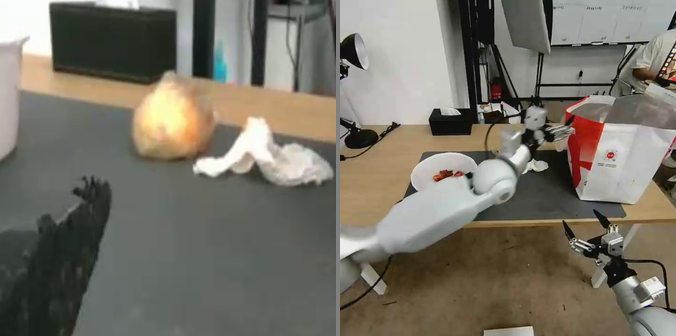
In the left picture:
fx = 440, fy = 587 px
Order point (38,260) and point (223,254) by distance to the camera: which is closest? point (38,260)
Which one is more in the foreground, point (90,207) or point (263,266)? point (90,207)
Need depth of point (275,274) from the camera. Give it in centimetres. 31.1
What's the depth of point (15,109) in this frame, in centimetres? 50.1
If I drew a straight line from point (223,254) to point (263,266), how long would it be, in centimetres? 3.3
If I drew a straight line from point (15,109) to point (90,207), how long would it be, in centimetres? 40.8
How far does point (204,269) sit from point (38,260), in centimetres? 23.4
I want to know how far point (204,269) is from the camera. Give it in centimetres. 32.0
